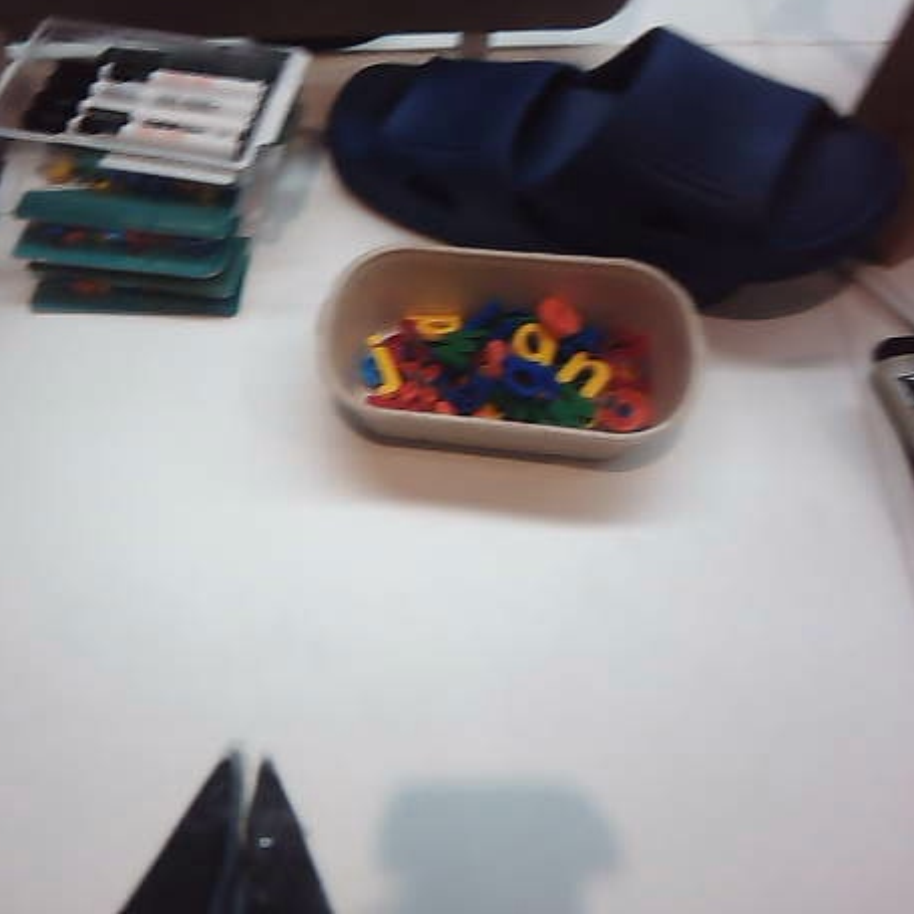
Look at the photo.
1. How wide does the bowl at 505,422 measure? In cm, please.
Around 11.2 centimetres.
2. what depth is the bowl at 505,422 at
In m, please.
Around 0.437 metres.
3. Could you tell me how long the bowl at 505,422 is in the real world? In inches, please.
Around 7.4 inches.
